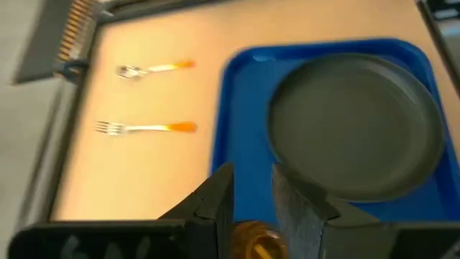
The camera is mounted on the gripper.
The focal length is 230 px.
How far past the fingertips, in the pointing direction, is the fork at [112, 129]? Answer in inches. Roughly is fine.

14 in.

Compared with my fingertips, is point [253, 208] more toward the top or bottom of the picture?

Bottom.

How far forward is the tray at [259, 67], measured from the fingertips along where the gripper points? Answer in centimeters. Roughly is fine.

40 cm.

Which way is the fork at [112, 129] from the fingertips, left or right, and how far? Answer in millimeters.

Left 258 mm.

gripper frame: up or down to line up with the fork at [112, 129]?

Down.

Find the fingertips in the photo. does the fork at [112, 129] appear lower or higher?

Higher.

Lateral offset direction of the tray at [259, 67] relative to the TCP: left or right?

Right.

